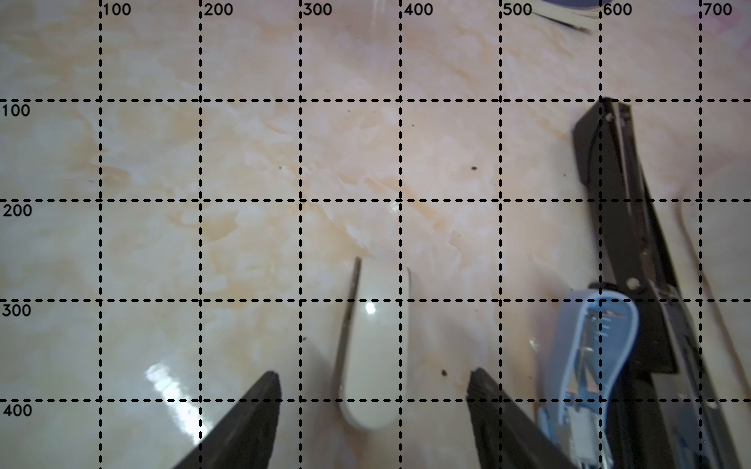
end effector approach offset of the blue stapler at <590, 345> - 2.6 cm.
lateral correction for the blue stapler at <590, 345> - Right 10.4 cm.
